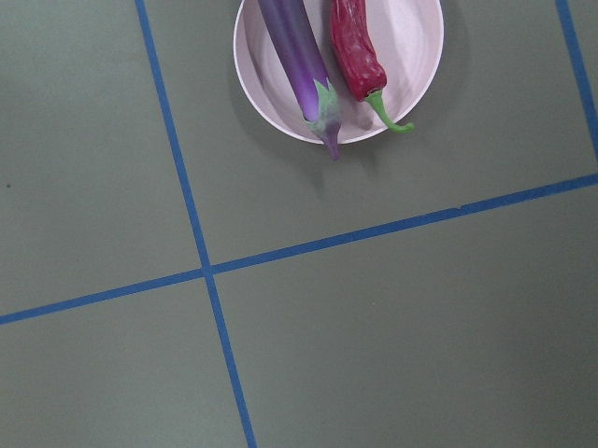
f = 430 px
<question>Estimate the distance from the camera to point (x=92, y=370).</question>
<answer>Around 19.9 inches.</answer>
<question>Estimate the distance from the camera to point (x=321, y=217).</question>
<answer>Around 17.6 inches.</answer>
<question>Estimate the distance from the camera to point (x=293, y=331).</question>
<answer>Around 18.1 inches.</answer>
<question>Estimate the distance from the camera to point (x=562, y=127).</question>
<answer>Around 15.8 inches.</answer>
<question>Estimate the distance from the camera to point (x=137, y=272).</question>
<answer>Around 19.2 inches.</answer>
<question>Estimate the distance from the camera to point (x=168, y=87).</question>
<answer>Around 18.6 inches.</answer>
<question>what is distance of point (x=296, y=203) to the camera</question>
<answer>Around 17.8 inches.</answer>
